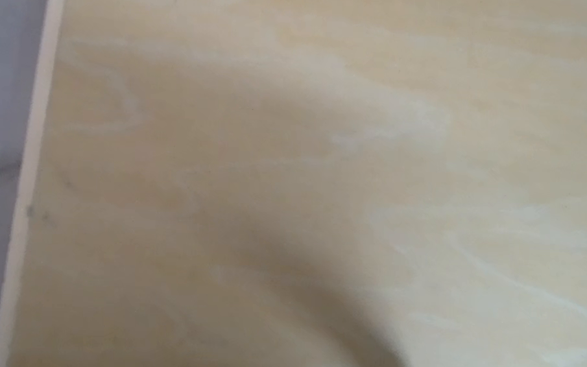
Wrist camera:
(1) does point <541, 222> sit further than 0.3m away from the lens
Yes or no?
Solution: no
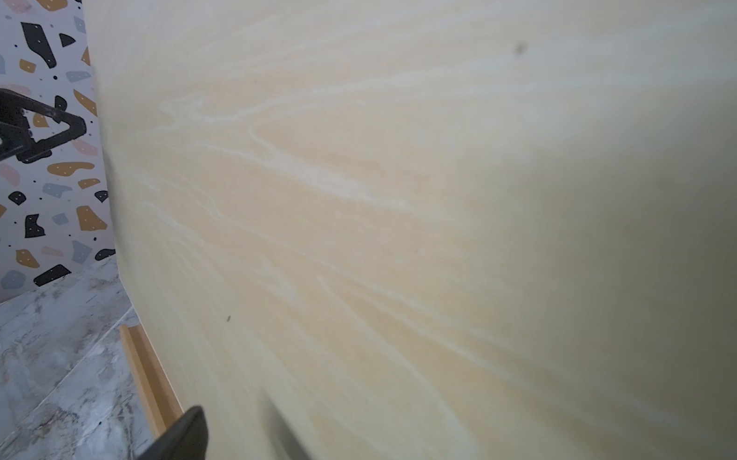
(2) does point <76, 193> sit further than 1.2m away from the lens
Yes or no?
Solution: no
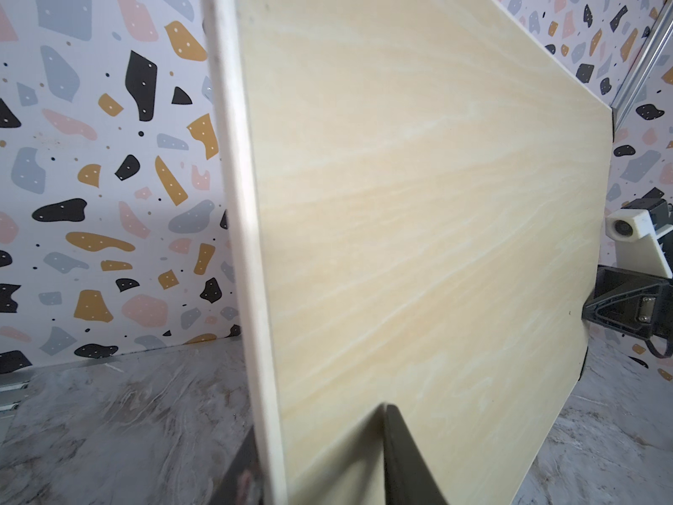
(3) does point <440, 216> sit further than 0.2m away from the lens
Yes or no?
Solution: no
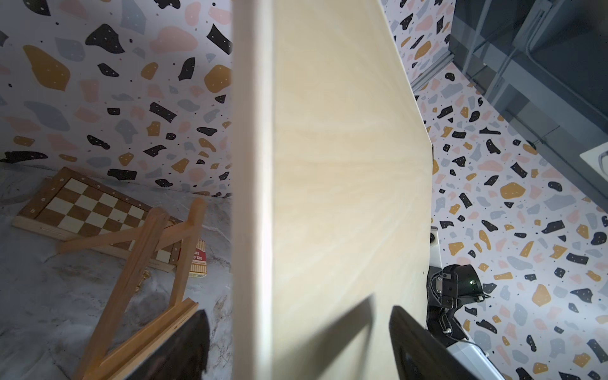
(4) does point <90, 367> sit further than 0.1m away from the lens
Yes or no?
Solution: yes
